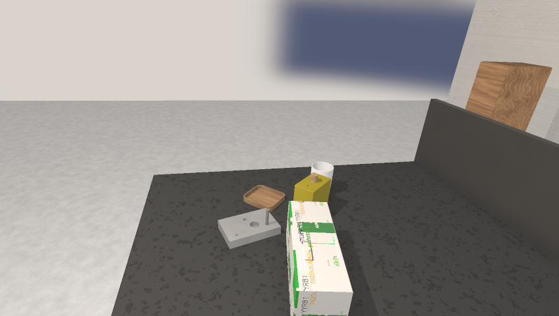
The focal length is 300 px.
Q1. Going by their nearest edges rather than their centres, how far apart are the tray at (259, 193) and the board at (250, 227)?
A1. 1.2 cm

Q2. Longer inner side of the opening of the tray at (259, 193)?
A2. 6.8 cm

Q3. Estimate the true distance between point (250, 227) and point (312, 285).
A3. 19.9 cm

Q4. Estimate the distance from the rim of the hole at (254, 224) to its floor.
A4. 0.8 cm

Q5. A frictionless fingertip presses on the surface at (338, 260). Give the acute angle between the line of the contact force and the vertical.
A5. 0°

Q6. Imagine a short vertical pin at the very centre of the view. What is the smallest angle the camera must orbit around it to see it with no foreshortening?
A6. 25°

